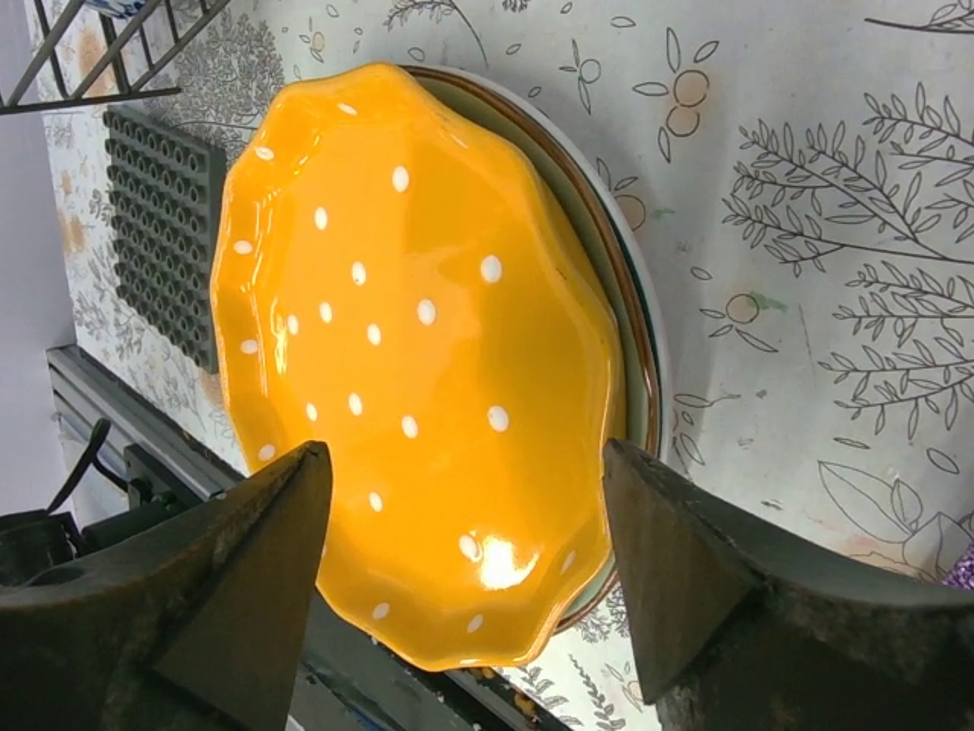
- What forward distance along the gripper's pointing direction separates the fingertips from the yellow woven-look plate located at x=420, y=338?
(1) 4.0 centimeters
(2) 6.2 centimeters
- (2)
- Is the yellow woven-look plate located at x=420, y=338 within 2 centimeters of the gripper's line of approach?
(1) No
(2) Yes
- (1)
